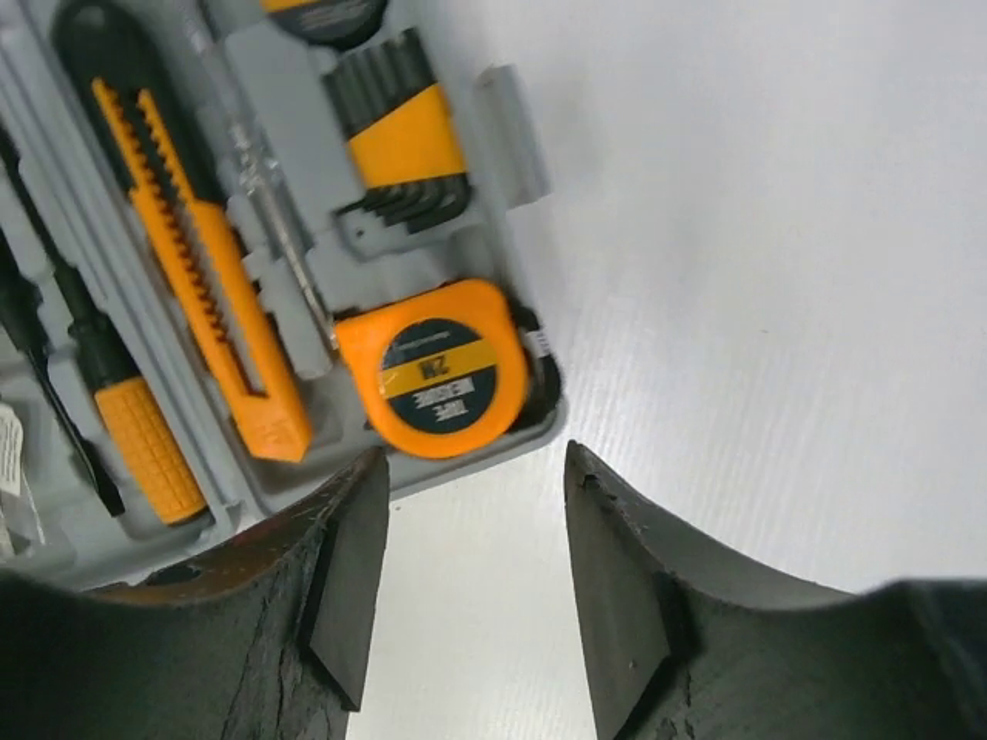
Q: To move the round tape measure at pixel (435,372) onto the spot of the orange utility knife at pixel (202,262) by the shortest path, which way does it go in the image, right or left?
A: left
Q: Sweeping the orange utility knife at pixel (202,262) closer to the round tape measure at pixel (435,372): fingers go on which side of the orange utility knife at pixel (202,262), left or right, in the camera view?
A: left
